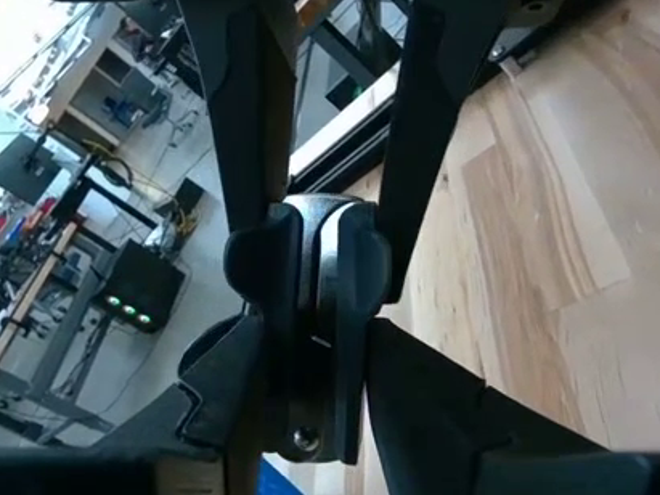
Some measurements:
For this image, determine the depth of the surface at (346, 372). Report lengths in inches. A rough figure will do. 4
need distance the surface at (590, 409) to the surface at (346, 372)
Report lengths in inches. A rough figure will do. 8
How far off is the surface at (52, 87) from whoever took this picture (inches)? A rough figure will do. 162
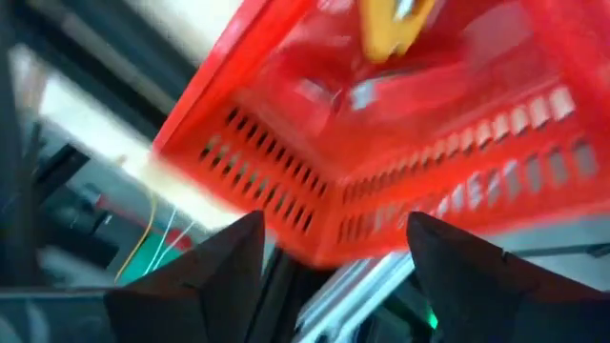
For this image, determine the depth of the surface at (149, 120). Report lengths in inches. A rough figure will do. 8
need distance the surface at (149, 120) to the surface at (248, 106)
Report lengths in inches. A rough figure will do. 3
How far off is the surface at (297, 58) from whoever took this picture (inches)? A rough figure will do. 6
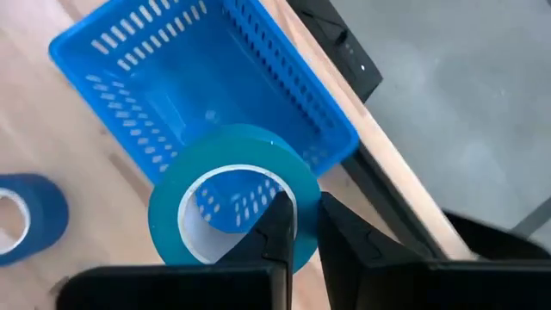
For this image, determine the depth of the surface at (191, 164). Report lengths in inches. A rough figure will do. 4
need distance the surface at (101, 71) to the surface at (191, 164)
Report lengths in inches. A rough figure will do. 5
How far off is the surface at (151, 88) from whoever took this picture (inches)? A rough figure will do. 8
